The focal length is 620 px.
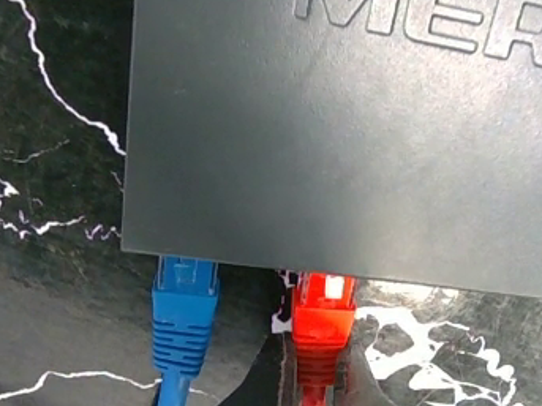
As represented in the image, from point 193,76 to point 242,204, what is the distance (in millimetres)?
24

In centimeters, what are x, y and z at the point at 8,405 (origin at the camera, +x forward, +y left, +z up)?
(15.5, 6.5, -5.1)

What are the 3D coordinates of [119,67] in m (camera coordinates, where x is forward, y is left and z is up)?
(0.128, 0.029, 0.026)

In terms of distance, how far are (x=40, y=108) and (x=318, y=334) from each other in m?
0.074

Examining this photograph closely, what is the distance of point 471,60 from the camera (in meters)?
0.105

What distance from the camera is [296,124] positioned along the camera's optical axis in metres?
0.109

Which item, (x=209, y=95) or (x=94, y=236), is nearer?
(x=209, y=95)

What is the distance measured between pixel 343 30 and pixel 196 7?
0.024 m

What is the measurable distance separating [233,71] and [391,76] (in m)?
0.027

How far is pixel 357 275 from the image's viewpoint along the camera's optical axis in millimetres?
119

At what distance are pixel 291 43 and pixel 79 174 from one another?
0.057 m

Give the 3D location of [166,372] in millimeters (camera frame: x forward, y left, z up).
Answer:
(142, 24, -39)

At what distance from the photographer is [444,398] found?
161 millimetres

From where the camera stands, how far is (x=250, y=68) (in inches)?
4.16

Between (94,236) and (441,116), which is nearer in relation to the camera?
(441,116)

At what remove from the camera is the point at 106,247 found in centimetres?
14.1

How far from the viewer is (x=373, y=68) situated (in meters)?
0.106

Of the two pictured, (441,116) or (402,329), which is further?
(402,329)

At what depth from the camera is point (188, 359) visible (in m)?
0.140

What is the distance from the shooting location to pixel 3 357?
0.150 meters

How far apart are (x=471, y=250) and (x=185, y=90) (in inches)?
2.39
